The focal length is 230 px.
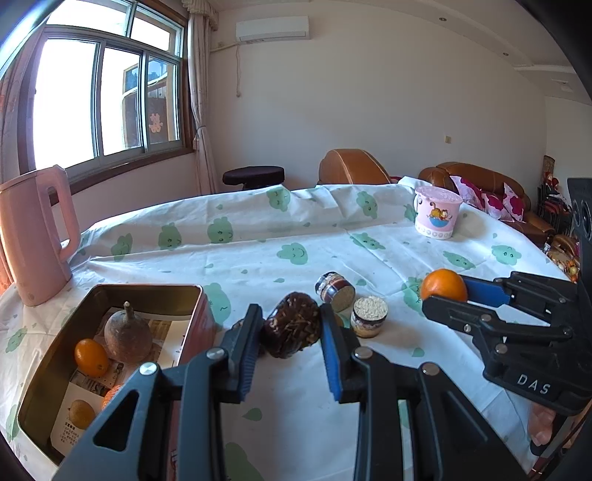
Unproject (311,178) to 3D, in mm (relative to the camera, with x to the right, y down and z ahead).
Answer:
(242, -834, 2428)

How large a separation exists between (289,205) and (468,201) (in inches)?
85.19

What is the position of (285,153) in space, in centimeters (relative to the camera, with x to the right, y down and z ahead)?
(-4.2, -108.8, 230.0)

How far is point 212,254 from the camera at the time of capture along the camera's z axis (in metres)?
0.33

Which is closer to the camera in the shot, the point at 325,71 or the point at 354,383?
the point at 354,383

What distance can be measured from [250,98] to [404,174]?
76.68 inches

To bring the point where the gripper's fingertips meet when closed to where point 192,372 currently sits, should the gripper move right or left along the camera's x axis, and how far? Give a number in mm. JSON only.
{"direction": "left", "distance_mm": 33}

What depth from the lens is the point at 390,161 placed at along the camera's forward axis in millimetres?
2257

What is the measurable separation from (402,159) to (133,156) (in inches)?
105.05

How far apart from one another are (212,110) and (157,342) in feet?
8.62

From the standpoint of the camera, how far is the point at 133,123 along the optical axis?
4.017 feet

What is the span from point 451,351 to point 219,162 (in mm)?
2623

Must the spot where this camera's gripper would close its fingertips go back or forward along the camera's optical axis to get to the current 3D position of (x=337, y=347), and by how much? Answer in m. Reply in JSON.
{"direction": "back", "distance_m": 0.049}

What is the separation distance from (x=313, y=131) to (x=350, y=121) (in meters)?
0.43

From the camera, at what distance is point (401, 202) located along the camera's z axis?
1.482ft

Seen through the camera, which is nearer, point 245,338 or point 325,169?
point 245,338

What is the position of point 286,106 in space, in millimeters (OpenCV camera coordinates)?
(-29, -1563, 2054)

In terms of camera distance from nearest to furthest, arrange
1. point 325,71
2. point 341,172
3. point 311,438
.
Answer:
point 311,438, point 341,172, point 325,71

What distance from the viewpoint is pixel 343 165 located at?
1313 millimetres

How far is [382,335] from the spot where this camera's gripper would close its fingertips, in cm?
11.7

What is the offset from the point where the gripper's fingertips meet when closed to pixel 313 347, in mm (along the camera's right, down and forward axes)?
(21, 49, 56)

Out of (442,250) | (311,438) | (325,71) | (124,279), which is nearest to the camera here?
(311,438)

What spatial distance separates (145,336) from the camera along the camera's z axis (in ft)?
0.52

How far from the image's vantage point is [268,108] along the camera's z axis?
206.8cm

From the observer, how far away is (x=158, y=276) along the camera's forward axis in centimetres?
27.4

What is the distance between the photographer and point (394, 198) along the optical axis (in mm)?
452
